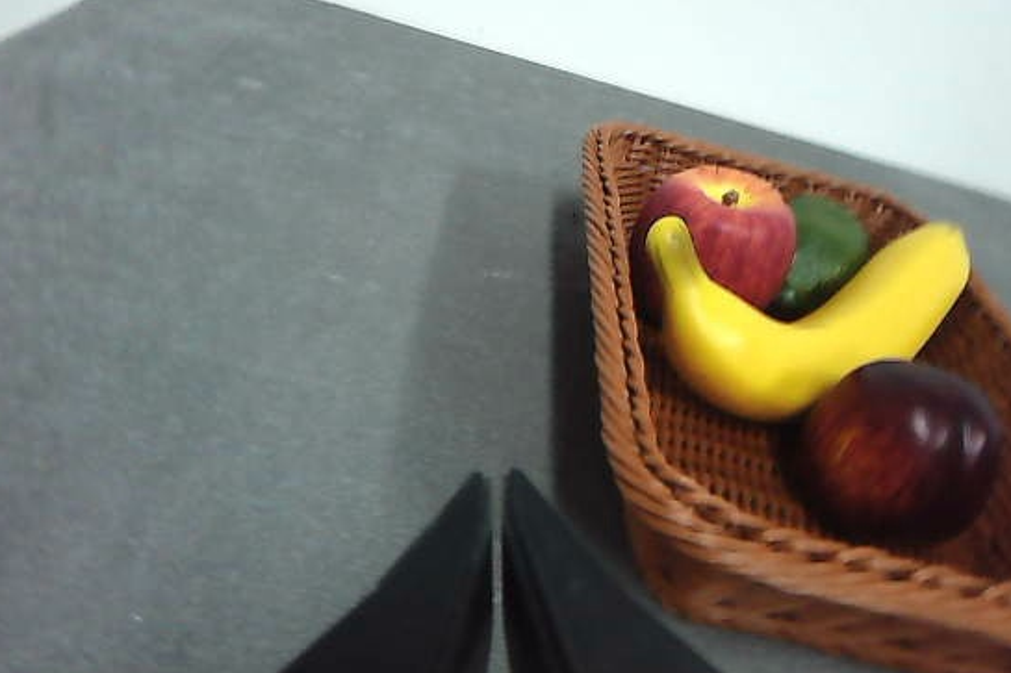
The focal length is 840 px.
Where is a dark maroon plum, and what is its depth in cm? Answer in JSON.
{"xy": [898, 447], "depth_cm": 27.5}
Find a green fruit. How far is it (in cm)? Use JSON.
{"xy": [828, 247], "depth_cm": 39.4}
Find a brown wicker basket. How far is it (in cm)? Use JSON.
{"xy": [633, 462], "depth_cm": 22.6}
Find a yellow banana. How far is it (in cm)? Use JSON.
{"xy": [802, 342], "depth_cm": 32.3}
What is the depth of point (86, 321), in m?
0.303
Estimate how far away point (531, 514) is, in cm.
10.6
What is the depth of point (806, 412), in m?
0.324
